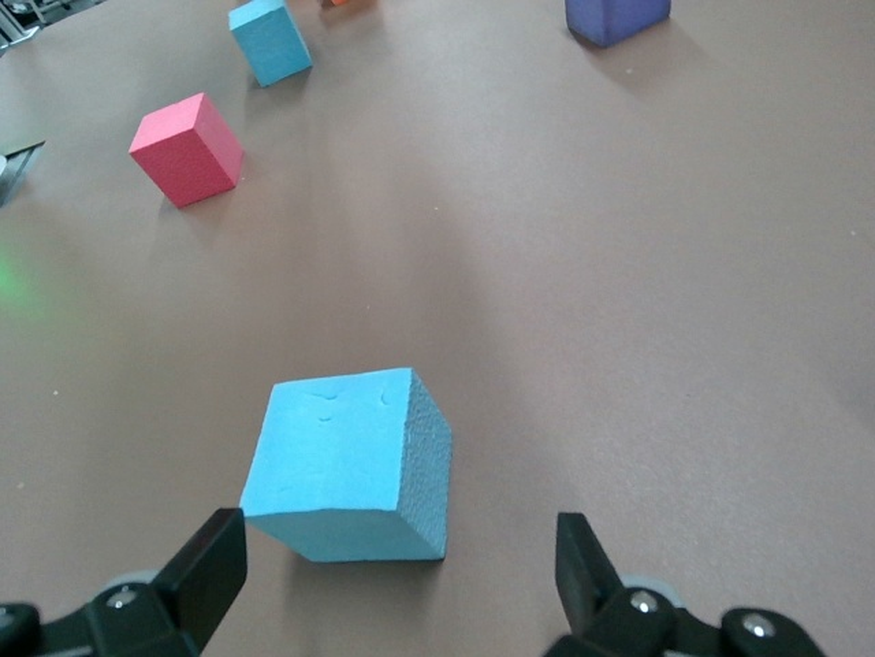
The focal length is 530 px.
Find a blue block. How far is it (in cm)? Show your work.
Position in the image: (263, 26)
Edge pixels: (243, 52), (296, 26)
Apparent size = √((296 - 243)² + (52 - 26)²) = 59 px
Physical size ≈ 5.9 cm
Distance from the camera = focal length · physical size / apparent size = 530 · 5.9 / 59 = 53.0 cm
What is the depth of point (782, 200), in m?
0.277
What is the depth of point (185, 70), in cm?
65.2
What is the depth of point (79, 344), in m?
0.380
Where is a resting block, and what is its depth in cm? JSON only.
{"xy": [347, 485], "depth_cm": 18.6}
